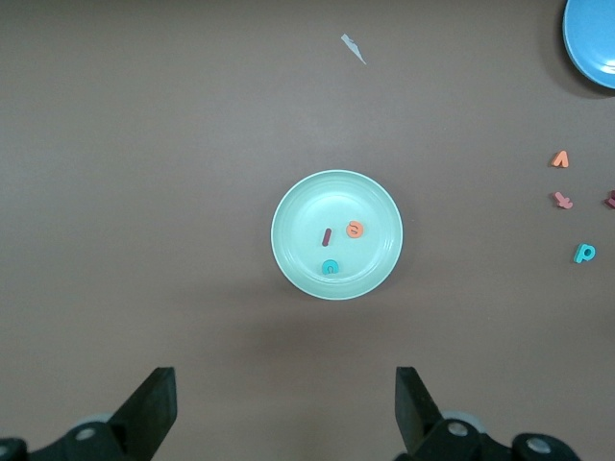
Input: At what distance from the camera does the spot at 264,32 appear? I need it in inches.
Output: 21.7 inches.
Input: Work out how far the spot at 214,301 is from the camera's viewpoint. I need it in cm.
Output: 59.5 centimetres.
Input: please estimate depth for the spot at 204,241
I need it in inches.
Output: 23.0 inches.
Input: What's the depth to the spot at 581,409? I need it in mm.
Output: 618 millimetres.
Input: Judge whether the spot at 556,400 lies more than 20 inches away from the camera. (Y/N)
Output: Y.
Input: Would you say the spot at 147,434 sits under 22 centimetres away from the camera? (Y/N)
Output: Y.
